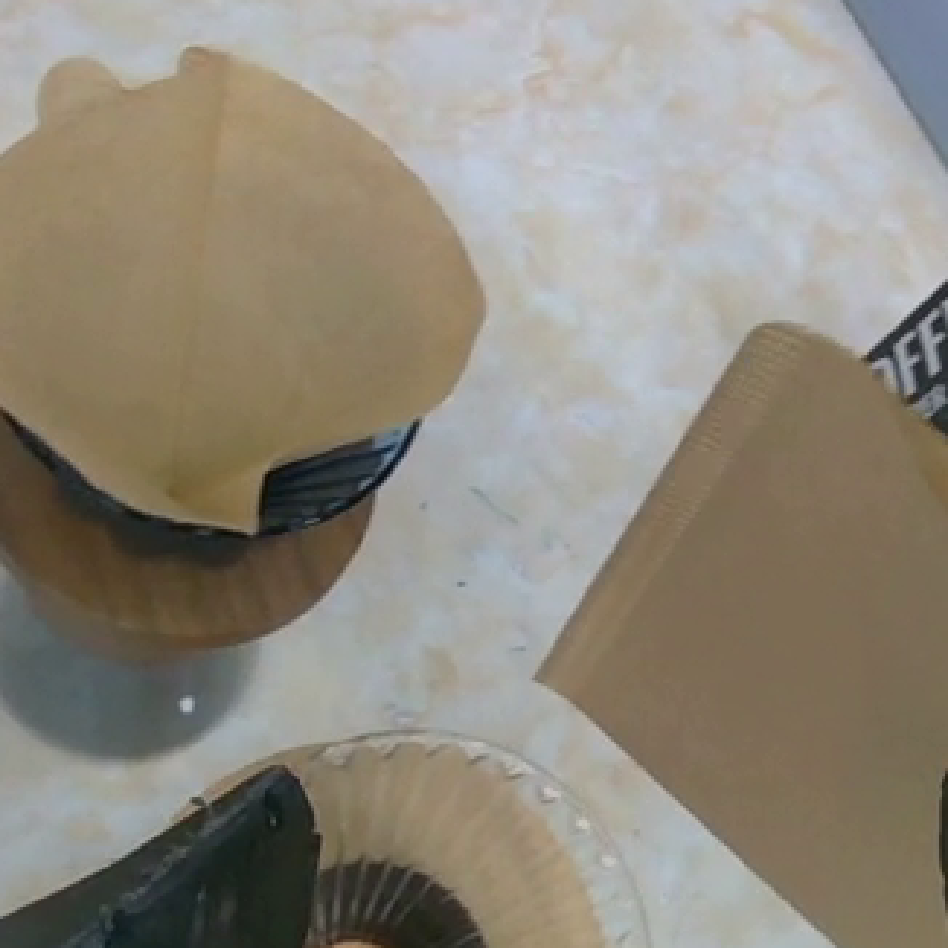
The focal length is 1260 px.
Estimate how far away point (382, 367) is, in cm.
26.5
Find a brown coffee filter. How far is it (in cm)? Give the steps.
Position in the image: (199, 274)
Edges: (25, 137), (378, 431)
Span in the image = √((378 - 25)² + (431 - 137)²) = 459 px
Real span ≈ 8.7 cm
Depth = focal length × real span / span in the image = 1260 × 8.7 / 459 = 23.9 cm
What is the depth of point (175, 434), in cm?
24.2
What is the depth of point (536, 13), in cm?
63.0
